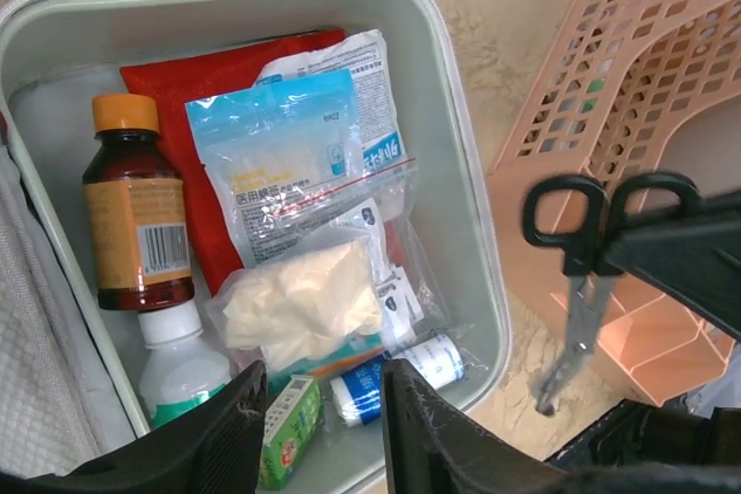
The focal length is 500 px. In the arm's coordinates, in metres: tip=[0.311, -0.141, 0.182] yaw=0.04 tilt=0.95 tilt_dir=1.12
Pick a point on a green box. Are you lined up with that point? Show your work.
Green box: pixel (295, 410)
Going straight down, the gripper lands at: (202, 327)
Gap right in the image ~ 0.049 m
Gap up in the image ~ -0.048 m
Image right, in the arm's axes = (cos(yaw), sin(yaw)) = (cos(0.04), sin(0.04)) = (0.999, 0.040)
Image up, in the arm's axes = (-sin(yaw), cos(yaw)) = (-0.040, 0.999)
Move = gap right * image right + gap up * image up = 0.049 * (0.999, 0.040) + (-0.048) * (-0.040, 0.999) = (0.051, -0.046) m
Goal = tip + move = (0.311, -0.141) + (0.051, -0.046) = (0.362, -0.187) m
Length of the move = sqrt(0.051**2 + (-0.046)**2) = 0.069 m
Lined up (within 0.02 m)? 0.069 >= 0.02, so no
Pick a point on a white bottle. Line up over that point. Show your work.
White bottle: pixel (189, 371)
Going straight down, the gripper lands at: (202, 327)
Gap right in the image ~ -0.009 m
Gap up in the image ~ -0.021 m
Image right, in the arm's axes = (cos(yaw), sin(yaw)) = (cos(0.04), sin(0.04)) = (0.999, 0.040)
Image up, in the arm's axes = (-sin(yaw), cos(yaw)) = (-0.040, 0.999)
Move = gap right * image right + gap up * image up = -0.009 * (0.999, 0.040) + (-0.021) * (-0.040, 0.999) = (-0.008, -0.021) m
Goal = tip + move = (0.311, -0.141) + (-0.008, -0.021) = (0.303, -0.162) m
Length of the move = sqrt((-0.008)**2 + (-0.021)**2) = 0.022 m
Lined up already (within 0.02 m)? 0.022 >= 0.02, so no
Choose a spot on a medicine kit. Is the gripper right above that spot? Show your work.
Medicine kit: pixel (22, 365)
Going straight down, the gripper lands at: (202, 327)
Gap right in the image ~ -0.077 m
Gap up in the image ~ -0.004 m
Image right, in the arm's axes = (cos(yaw), sin(yaw)) = (cos(0.04), sin(0.04)) = (0.999, 0.040)
Image up, in the arm's axes = (-sin(yaw), cos(yaw)) = (-0.040, 0.999)
Move = gap right * image right + gap up * image up = -0.077 * (0.999, 0.040) + (-0.004) * (-0.040, 0.999) = (-0.077, -0.007) m
Goal = tip + move = (0.311, -0.141) + (-0.077, -0.007) = (0.234, -0.148) m
Length of the move = sqrt((-0.077)**2 + (-0.007)**2) = 0.077 m
Lined up (within 0.02 m)? 0.077 >= 0.02, so no
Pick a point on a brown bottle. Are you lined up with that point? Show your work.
Brown bottle: pixel (134, 186)
Going straight down, the gripper lands at: (202, 327)
Gap right in the image ~ -0.034 m
Gap up in the image ~ 0.066 m
Image right, in the arm's axes = (cos(yaw), sin(yaw)) = (cos(0.04), sin(0.04)) = (0.999, 0.040)
Image up, in the arm's axes = (-sin(yaw), cos(yaw)) = (-0.040, 0.999)
Move = gap right * image right + gap up * image up = -0.034 * (0.999, 0.040) + 0.066 * (-0.040, 0.999) = (-0.037, 0.065) m
Goal = tip + move = (0.311, -0.141) + (-0.037, 0.065) = (0.274, -0.076) m
Length of the move = sqrt((-0.037)**2 + 0.065**2) = 0.075 m
Lined up (within 0.02 m)? 0.075 >= 0.02, so no
